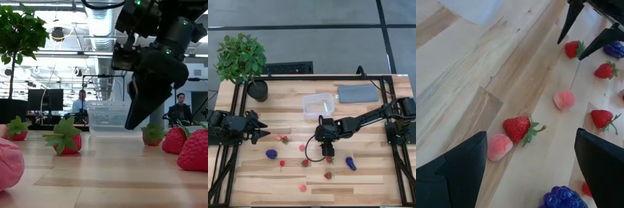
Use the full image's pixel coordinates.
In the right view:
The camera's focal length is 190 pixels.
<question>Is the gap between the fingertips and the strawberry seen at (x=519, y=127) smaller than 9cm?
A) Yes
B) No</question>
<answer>B) No</answer>
